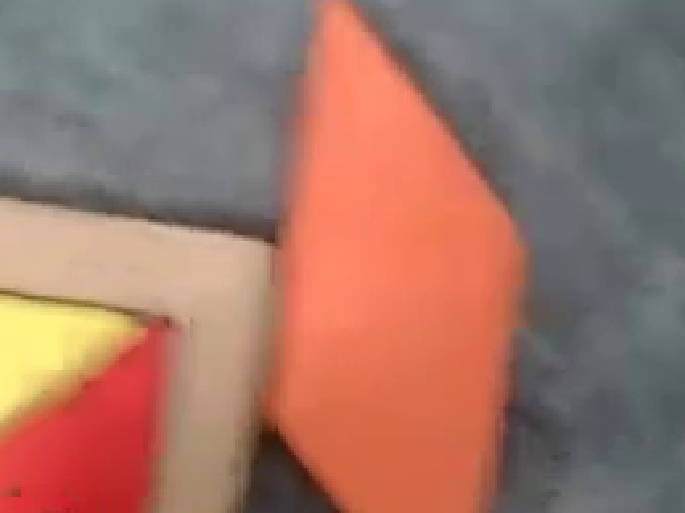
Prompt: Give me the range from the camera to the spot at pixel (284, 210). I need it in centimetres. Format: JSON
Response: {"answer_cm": 14.3}

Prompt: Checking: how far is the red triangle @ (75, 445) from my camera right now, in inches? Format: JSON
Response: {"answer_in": 5.1}

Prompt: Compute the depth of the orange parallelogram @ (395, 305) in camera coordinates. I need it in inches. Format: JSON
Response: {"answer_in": 5.5}

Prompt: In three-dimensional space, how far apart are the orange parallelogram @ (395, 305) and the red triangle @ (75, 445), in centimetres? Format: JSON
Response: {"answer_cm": 4.0}

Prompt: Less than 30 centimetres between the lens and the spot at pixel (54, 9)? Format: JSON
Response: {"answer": true}

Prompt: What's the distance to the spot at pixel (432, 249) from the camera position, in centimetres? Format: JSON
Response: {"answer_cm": 14.0}

